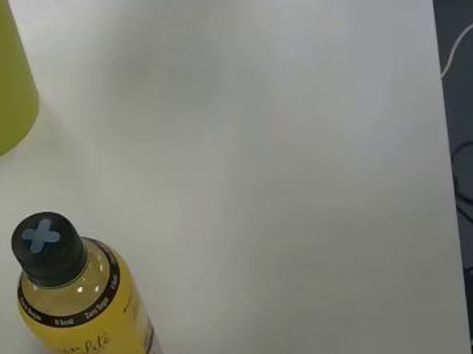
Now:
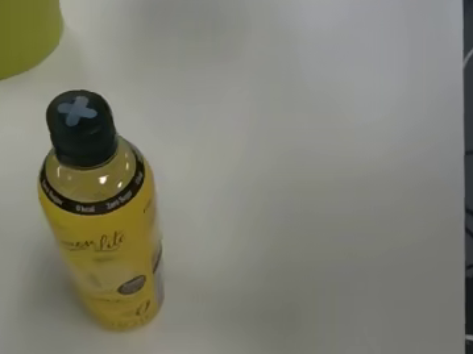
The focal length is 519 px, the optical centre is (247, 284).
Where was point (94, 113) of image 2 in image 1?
[57, 236]
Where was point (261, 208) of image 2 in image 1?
[252, 261]
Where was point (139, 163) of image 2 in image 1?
[112, 266]
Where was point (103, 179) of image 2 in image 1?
[79, 289]
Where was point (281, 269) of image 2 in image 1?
[279, 322]
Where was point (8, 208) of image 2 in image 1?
[4, 294]
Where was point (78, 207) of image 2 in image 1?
[57, 321]
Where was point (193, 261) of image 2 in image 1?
[190, 325]
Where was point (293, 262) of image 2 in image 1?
[290, 313]
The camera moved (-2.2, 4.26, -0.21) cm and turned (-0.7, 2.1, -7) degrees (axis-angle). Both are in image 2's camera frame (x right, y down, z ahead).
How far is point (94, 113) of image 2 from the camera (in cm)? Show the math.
Same point in image 1: (57, 236)
Lens distortion: small
Without the rotation = (57, 236) rotated by (0.7, -2.1, 7) degrees = (43, 205)
Shift in y = 205 - 113 = 92 px
Pixels from centre = 205 - 284 = -79 px
Depth = (focal length * move down - pixels from centre * move ahead) / shift = (519 * 4.26 - (-79) * (-0.21)) / 92 = (2210.94 - 16.59) / 92 = 2194.35 / 92 = 23.9 cm
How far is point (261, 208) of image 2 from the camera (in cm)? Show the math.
Same point in image 1: (252, 261)
Lens distortion: small
Without the rotation = (252, 261) rotated by (0.7, -2.1, 7) degrees = (236, 254)
Shift in y = 254 - 208 = 46 px
Pixels from centre = 254 - 284 = -30 px
Depth = (focal length * move down - pixels from centre * move ahead) / shift = (519 * 4.26 - (-30) * (-0.21)) / 46 = (2210.94 - 6.3) / 46 = 2204.64 / 46 = 47.9 cm
